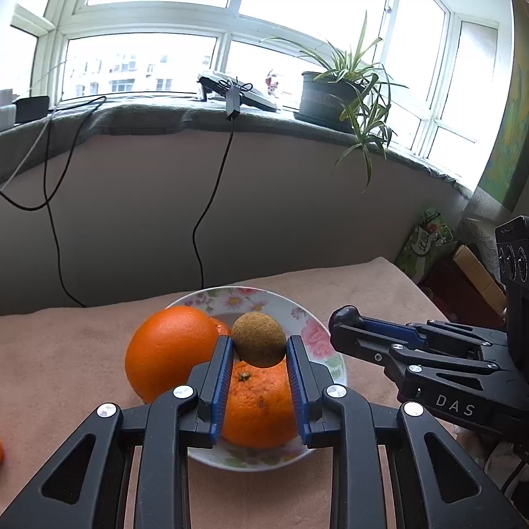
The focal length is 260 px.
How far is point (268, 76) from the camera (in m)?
0.859
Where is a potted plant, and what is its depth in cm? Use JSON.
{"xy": [330, 94], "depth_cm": 39.5}
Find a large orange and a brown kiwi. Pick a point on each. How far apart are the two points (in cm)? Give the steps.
Large orange: at (177, 339), depth ≈ 14.8 cm
Brown kiwi: at (259, 337), depth ≈ 11.6 cm
Gap in the image plane ≈ 5.1 cm
Depth gap = 14.8 − 11.6 = 3.2 cm
Total distance = √(gap in the image plane² + depth gap²) = √(5.1² + 3.2²) = 6.0 cm
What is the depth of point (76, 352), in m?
0.195
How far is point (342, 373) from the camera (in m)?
0.208
